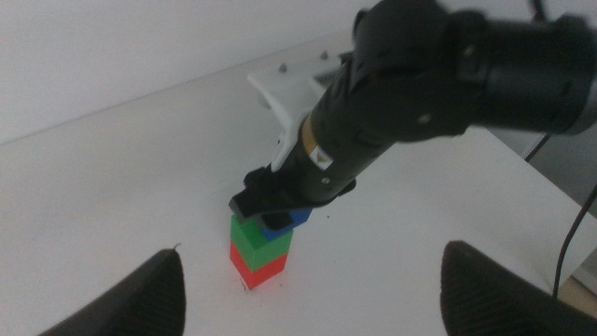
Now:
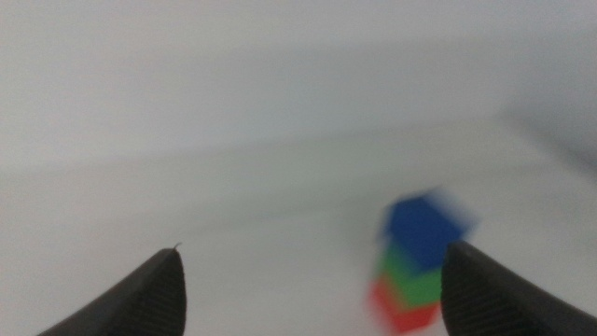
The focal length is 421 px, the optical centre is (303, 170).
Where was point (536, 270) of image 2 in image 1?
[370, 199]
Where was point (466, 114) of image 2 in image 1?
[313, 48]
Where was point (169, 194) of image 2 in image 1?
[22, 204]
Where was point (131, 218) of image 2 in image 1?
out of view
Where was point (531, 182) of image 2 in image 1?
hidden
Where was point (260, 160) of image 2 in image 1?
[113, 143]
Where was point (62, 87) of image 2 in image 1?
out of view
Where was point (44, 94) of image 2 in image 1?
out of view
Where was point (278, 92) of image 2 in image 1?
[114, 69]
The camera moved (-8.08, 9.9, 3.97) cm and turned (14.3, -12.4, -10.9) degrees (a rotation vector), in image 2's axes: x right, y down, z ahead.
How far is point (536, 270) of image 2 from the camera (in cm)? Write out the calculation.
In image 1: (370, 199)
Lens distortion: small
Without the rotation = (370, 199) rotated by (-14.3, 12.4, 10.9) degrees = (457, 337)
Disparity in x = 457 − 536 = -79 px
Pixels from centre = 457 − 303 = 154 px
Depth = (focal length × move right − pixels from centre × move ahead) / disparity = (421 × (-8.08) − 154 × 3.97) / (-79) = (-3401.68 − 611.38) / (-79) = -4013.06 / (-79) = 50.8 cm
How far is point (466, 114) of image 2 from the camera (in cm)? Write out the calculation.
In image 1: (313, 48)
Lens distortion: small
Without the rotation = (313, 48) rotated by (-14.3, 12.4, 10.9) degrees = (417, 167)
Disparity in y = 167 − 114 = 53 px
Pixels from centre = 167 − 170 = -3 px
Depth = (focal length × move down − pixels from centre × move ahead) / disparity = (421 × 9.9 − (-3) × 3.97) / 53 = (4167.9 − (-11.91)) / 53 = 4179.81 / 53 = 78.9 cm
